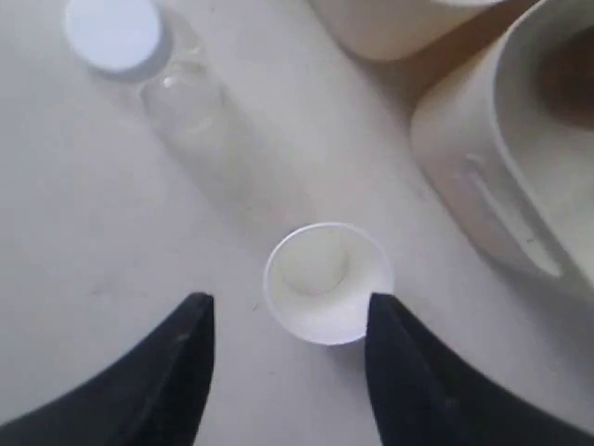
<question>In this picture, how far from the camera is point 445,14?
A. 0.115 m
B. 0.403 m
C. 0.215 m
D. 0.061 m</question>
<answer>C. 0.215 m</answer>
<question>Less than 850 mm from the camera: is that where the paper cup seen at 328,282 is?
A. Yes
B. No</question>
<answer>A. Yes</answer>
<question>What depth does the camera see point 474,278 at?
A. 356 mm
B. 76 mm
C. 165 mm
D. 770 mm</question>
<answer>A. 356 mm</answer>
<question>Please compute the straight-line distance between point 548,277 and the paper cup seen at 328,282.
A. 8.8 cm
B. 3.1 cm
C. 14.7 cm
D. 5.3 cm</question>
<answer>C. 14.7 cm</answer>
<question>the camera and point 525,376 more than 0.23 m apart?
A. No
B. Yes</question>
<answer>B. Yes</answer>
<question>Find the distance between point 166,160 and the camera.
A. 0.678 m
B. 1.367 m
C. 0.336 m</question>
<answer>C. 0.336 m</answer>
